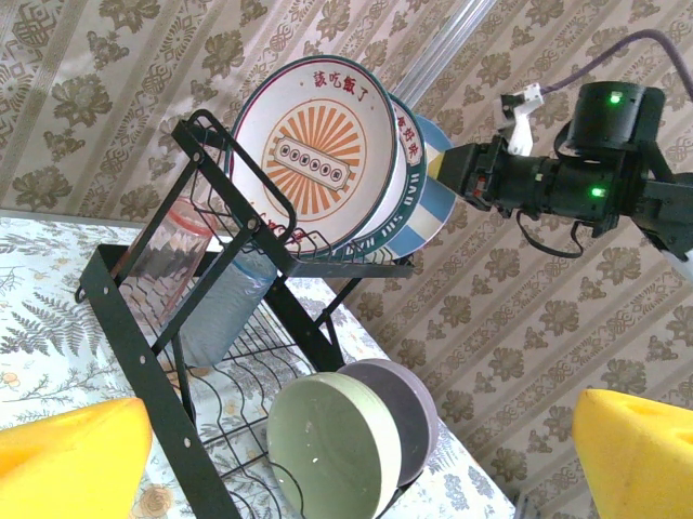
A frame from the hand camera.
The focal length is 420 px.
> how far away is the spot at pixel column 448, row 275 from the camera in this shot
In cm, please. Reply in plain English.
The spot at pixel column 448, row 275 sits about 87.7cm away.
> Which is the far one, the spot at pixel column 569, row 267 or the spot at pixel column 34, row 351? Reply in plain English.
the spot at pixel column 569, row 267
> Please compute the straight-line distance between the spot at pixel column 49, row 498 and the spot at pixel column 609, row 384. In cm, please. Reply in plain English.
It's about 85.1cm.
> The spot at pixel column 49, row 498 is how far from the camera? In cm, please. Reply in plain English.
The camera is 6.6cm from the spot at pixel column 49, row 498.
